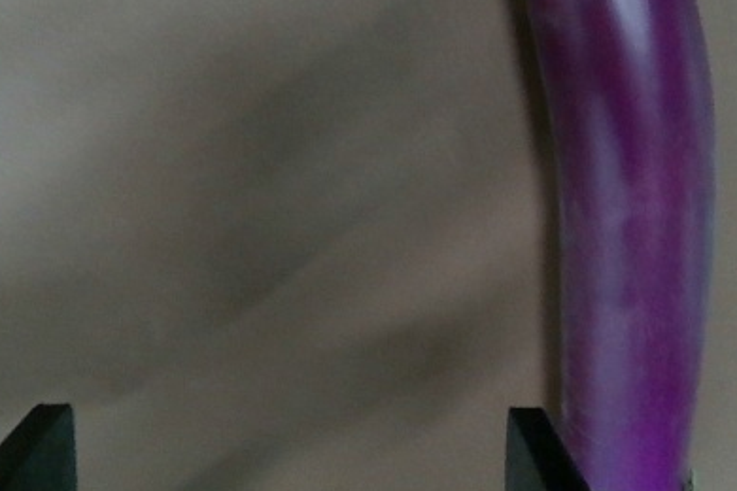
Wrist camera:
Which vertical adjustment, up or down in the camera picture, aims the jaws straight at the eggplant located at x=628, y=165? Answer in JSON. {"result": "up"}
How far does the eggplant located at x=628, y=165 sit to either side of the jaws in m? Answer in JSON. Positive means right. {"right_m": 0.081}
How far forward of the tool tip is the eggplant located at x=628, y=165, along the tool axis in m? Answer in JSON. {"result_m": 0.019}
